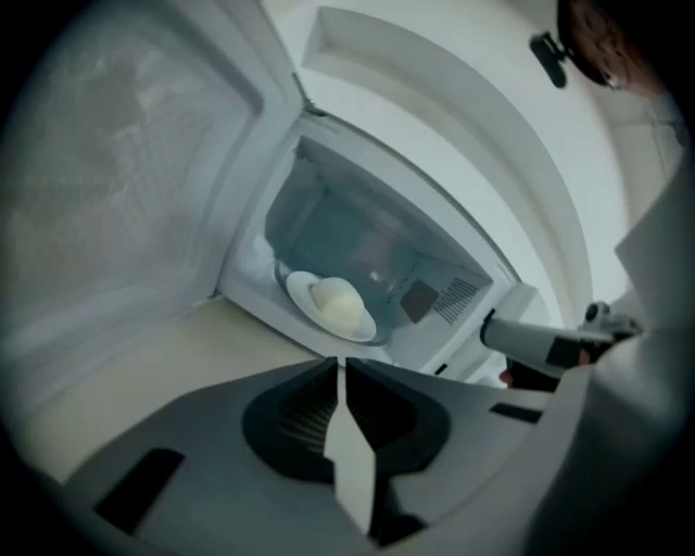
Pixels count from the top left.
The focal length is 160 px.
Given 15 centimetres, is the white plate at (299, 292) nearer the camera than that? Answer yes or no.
No.
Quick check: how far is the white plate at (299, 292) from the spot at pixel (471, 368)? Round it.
25 centimetres.
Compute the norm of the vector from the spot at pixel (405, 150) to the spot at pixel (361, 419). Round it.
22 centimetres.
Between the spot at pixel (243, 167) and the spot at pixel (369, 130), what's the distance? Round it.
12 centimetres.
